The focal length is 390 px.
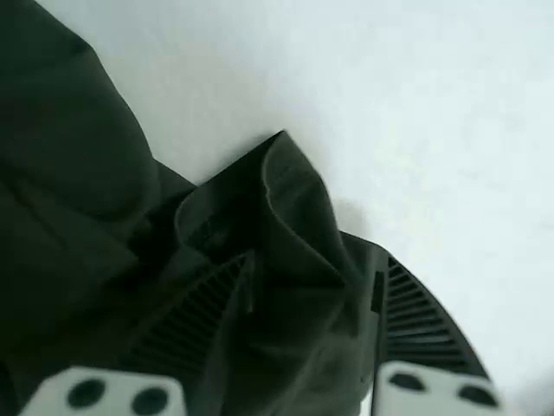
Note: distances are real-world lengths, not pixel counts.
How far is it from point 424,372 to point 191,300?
2.31 inches

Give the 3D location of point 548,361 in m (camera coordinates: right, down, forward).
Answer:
(0.127, 0.072, 0.180)

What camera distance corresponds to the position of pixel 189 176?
0.509 ft

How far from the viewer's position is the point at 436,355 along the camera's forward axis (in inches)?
3.36

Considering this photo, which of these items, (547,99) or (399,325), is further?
(547,99)

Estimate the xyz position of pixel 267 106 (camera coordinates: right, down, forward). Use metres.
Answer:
(-0.002, -0.039, 0.154)

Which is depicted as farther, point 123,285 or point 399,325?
point 123,285

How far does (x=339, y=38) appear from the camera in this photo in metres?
0.152

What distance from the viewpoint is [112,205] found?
0.142 m

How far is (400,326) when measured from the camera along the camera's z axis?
0.095 metres

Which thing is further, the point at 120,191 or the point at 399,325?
the point at 120,191

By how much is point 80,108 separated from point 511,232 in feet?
0.584

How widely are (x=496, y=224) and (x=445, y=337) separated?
97 mm

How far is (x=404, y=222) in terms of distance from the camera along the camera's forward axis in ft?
0.541

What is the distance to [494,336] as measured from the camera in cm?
17.6

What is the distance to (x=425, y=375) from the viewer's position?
79mm

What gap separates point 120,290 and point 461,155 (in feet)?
0.474

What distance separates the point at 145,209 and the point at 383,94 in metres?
0.102

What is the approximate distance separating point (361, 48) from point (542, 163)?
0.090 metres

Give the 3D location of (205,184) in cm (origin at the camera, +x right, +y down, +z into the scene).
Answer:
(-2.5, -0.8, 14.4)

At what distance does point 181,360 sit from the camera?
8.8 cm
